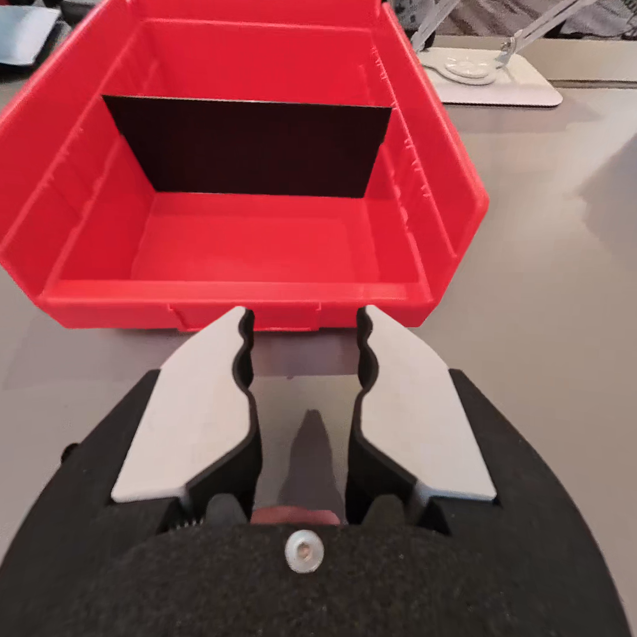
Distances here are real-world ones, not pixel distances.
1. What's the length of the vector from the point at 297,71 to the point at 361,319?
Approximately 0.315 metres
2. nearer the camera? the point at 210,292 or the point at 361,319
The point at 361,319
3. Do you think the point at 211,431 or the point at 297,71 is closer to the camera?
The point at 211,431
4. The point at 83,519 nearer to the lens than the point at 603,258? (yes/no)
Yes
5. please estimate depth for the point at 297,71
Approximately 0.319 metres
6. Estimate the true distance between the point at 211,431 and the point at 210,292.
Approximately 0.100 metres
